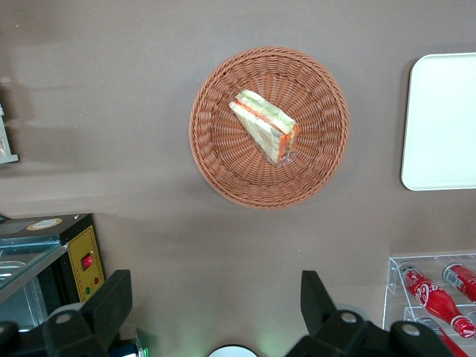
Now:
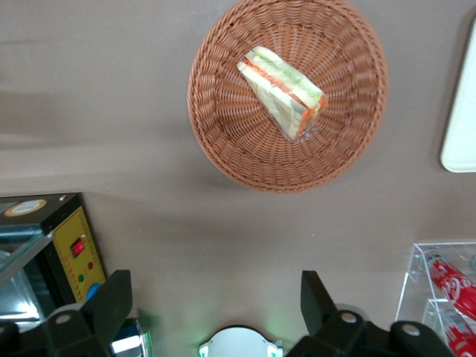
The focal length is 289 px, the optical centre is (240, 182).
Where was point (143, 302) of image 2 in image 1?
[142, 321]
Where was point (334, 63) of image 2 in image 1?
[306, 102]
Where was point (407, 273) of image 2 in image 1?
[386, 286]
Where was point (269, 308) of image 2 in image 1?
[261, 325]
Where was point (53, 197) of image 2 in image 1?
[68, 216]
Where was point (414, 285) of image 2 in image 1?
[394, 297]
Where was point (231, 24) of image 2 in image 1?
[224, 73]
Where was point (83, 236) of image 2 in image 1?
[92, 252]
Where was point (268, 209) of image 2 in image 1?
[258, 226]
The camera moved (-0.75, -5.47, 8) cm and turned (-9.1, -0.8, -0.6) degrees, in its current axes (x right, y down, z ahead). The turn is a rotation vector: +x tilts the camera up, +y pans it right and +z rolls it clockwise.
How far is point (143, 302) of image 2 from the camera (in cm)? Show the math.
In image 1: (142, 321)
Lens distortion: small
Without the rotation = (142, 321) rotated by (9.1, 0.8, 0.6) degrees = (151, 267)
Parallax in y = 267 − 302 = -35 px
Pixels from centre = 267 − 182 = 85 px
Depth = (focal length × move down − pixels from centre × move ahead) ÷ parallax = (289 × (-5.47) − 85 × 8) ÷ (-35) = (-1580.83 − 680) ÷ (-35) = -2260.83 ÷ (-35) = 64.6 cm
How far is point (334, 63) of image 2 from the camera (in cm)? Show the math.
In image 1: (306, 102)
Lens distortion: small
Without the rotation = (306, 102) rotated by (9.1, 0.8, 0.6) degrees = (315, 50)
Parallax in x = 315 − 334 = -19 px
Pixels from centre = 315 − 240 = 75 px
Depth = (focal length × move right − pixels from centre × move ahead) ÷ parallax = (289 × (-0.75) − 75 × 8) ÷ (-19) = (-216.75 − 600) ÷ (-19) = -816.75 ÷ (-19) = 43.0 cm
